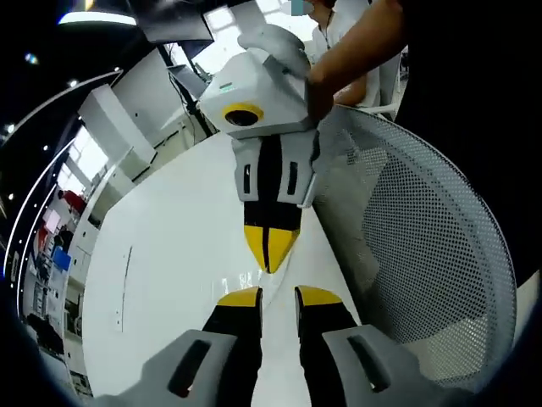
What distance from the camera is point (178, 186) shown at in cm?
54.7

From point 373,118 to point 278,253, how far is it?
0.604ft

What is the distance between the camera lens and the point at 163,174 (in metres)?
0.686

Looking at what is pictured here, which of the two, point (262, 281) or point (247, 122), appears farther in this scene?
point (262, 281)

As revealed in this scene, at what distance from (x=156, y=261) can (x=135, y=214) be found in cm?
36.2

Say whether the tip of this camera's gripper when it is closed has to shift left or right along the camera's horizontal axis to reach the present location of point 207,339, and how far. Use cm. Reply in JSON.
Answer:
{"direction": "left", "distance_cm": 2.3}

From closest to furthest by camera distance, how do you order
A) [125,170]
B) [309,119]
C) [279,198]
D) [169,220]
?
[309,119] → [279,198] → [169,220] → [125,170]

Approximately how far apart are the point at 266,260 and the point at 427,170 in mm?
183

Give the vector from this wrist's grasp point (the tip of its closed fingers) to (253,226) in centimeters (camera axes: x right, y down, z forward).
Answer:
(-1.7, -3.0, 3.7)

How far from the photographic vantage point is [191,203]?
1.487 ft

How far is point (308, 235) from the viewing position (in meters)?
0.284

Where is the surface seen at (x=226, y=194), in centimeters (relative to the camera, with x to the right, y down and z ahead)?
(-11.8, -2.3, 42.0)

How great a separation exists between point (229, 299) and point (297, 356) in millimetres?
183

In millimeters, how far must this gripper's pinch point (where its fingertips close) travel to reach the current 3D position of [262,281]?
156

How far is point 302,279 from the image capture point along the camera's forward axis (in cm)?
24.3

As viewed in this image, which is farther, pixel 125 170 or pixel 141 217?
pixel 125 170

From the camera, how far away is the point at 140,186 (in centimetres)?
74.4

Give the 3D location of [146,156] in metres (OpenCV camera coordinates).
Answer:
(-2.895, -1.074, 3.165)

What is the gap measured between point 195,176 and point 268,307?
464 mm

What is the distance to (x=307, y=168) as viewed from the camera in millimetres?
138

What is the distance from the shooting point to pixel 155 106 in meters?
3.276

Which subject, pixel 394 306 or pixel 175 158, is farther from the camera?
pixel 175 158

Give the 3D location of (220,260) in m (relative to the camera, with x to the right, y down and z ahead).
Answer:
(-0.102, 0.105, 0.311)

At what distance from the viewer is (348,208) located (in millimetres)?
257

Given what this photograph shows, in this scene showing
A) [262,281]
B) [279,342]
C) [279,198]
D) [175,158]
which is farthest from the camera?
[175,158]

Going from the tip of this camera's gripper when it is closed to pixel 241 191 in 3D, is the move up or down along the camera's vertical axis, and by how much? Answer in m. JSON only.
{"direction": "up", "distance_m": 0.062}

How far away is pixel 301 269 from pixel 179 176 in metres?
0.553
